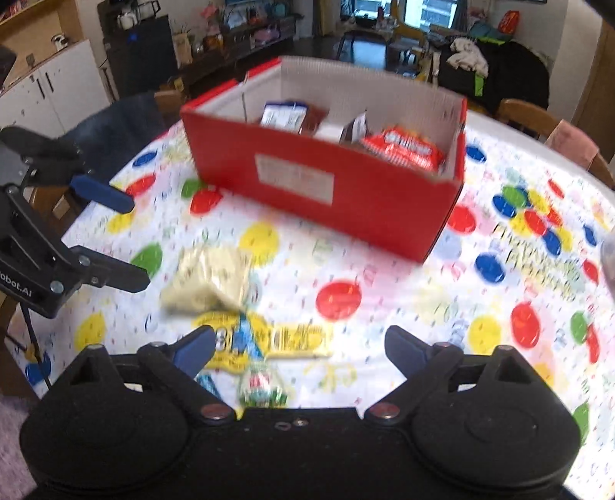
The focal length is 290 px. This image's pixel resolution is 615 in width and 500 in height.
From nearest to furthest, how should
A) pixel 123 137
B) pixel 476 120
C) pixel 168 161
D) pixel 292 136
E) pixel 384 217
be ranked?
pixel 292 136, pixel 384 217, pixel 168 161, pixel 476 120, pixel 123 137

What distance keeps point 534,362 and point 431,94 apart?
1.104 feet

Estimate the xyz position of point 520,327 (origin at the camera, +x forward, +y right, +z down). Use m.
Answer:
(0.217, 0.215, 0.065)

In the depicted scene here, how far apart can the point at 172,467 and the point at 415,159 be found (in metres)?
0.34

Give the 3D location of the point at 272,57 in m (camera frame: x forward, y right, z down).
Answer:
(2.803, -0.359, -2.458)

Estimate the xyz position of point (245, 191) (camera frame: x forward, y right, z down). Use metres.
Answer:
(0.307, -0.063, -0.078)

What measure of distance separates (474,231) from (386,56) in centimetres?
382.7

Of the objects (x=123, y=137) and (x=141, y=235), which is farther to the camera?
(x=123, y=137)

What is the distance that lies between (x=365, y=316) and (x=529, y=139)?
1.896 ft

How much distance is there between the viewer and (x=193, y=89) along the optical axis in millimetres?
2210

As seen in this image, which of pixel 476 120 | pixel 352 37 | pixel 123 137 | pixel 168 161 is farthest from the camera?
pixel 352 37

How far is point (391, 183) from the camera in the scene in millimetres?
203

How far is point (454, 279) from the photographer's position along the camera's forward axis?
0.25 meters

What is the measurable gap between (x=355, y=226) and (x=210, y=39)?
3.10 metres

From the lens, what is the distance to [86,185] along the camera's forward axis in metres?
0.16

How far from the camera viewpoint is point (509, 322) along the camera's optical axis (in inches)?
8.74

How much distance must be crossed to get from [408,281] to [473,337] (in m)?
0.08

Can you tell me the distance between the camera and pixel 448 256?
26.8 centimetres

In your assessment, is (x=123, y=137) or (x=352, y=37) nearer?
(x=123, y=137)

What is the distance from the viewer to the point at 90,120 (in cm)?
43.6

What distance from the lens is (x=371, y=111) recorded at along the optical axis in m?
0.36

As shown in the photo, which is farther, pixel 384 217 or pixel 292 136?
pixel 384 217

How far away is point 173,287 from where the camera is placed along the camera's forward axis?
21.9 centimetres
